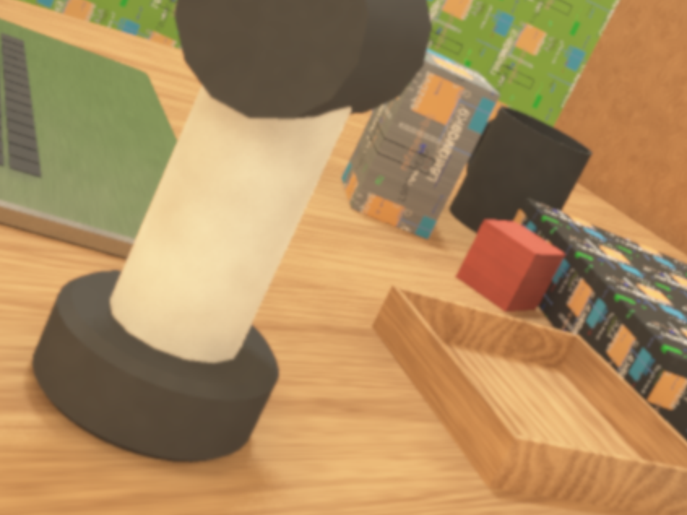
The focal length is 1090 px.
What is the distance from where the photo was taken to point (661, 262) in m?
0.89

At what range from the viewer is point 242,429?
421 millimetres

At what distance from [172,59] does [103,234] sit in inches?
19.94

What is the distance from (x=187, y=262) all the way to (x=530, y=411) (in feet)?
0.89

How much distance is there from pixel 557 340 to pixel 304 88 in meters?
0.36

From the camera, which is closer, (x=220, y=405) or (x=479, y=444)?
(x=220, y=405)

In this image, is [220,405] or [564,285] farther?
[564,285]

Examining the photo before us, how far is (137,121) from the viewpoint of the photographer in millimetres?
747

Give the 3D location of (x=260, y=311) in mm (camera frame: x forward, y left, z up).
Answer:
(575, 43, -28)

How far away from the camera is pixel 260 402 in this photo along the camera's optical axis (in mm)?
422

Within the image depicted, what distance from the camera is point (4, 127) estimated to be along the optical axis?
62.2cm

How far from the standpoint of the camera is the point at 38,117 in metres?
0.66

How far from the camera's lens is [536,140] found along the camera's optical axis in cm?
89.9

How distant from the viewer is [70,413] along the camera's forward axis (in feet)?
1.32

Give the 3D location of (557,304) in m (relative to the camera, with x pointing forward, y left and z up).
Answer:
(0.781, -0.155, -0.034)

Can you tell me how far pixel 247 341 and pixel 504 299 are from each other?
349mm
